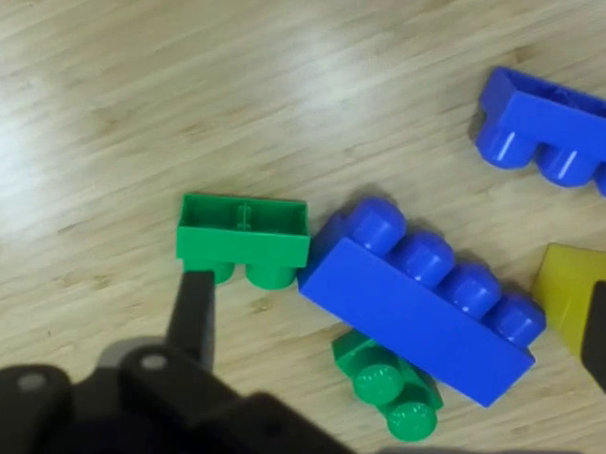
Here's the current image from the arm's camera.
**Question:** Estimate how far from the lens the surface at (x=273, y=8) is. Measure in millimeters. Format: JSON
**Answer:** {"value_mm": 304}

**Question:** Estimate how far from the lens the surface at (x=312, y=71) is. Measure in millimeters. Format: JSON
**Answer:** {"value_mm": 318}

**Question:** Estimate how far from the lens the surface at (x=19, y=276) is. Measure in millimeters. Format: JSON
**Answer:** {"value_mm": 354}

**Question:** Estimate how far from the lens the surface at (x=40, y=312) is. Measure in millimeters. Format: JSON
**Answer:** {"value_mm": 364}

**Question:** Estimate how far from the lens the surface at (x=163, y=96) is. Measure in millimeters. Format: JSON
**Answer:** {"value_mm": 318}

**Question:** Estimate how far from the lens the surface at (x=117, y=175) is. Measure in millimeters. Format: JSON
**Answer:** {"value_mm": 333}

